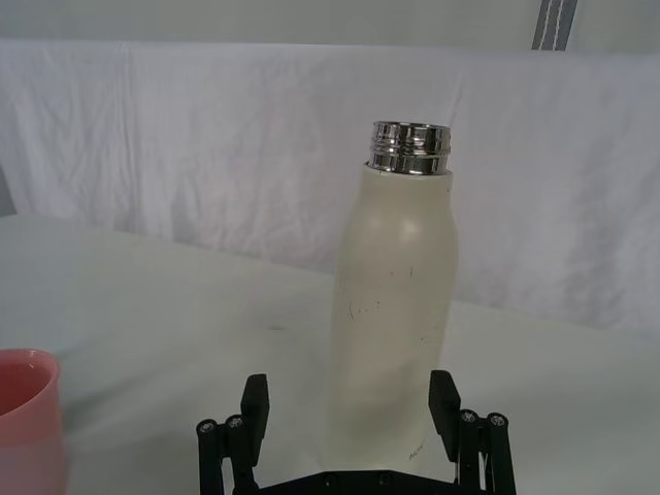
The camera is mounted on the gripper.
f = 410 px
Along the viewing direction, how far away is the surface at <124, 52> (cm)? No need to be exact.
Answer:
approx. 66 cm
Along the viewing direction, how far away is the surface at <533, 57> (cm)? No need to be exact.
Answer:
approx. 48 cm
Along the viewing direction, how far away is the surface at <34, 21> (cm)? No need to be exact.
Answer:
approx. 96 cm
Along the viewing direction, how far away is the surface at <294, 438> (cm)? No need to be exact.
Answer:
approx. 30 cm
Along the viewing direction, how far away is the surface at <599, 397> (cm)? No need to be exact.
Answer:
approx. 37 cm
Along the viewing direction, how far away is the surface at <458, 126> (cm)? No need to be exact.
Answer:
approx. 52 cm
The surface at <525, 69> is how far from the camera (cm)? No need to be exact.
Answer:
approx. 48 cm
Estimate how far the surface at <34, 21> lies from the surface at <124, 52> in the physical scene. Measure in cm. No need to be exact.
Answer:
approx. 53 cm
